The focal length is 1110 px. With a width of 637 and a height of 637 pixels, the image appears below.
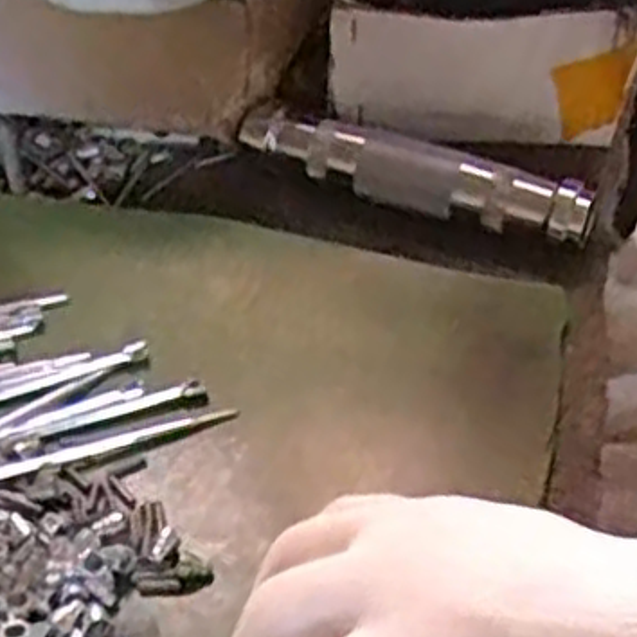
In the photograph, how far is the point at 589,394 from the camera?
37.6 cm

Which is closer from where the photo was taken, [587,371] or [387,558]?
[387,558]

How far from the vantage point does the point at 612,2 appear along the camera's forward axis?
0.42 meters

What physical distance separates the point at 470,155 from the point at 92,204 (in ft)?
0.47

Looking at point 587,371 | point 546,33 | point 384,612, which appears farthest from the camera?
point 546,33

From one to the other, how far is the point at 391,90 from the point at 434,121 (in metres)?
0.02

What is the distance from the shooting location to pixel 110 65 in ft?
1.44

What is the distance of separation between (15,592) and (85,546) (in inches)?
0.88

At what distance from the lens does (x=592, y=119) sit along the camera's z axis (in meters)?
0.46

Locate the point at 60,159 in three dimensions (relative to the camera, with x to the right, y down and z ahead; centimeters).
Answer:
(-10.3, -6.4, 45.1)

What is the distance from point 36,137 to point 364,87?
135 mm

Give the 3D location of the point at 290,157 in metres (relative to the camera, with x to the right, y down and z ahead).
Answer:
(-0.011, -0.064, 0.439)

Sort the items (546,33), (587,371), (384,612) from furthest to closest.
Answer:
(546,33), (587,371), (384,612)

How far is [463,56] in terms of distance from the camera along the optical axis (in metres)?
0.43

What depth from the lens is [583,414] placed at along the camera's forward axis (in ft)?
1.21

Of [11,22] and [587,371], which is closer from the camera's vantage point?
[587,371]

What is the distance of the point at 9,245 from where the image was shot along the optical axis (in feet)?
1.36

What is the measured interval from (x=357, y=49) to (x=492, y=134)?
0.227 feet

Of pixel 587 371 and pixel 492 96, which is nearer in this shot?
pixel 587 371

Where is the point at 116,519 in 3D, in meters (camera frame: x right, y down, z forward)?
(-0.059, 0.058, 0.330)

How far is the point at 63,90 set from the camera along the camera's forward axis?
452mm

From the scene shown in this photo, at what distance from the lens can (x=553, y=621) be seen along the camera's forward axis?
0.24 meters

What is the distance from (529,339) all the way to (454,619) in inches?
6.43
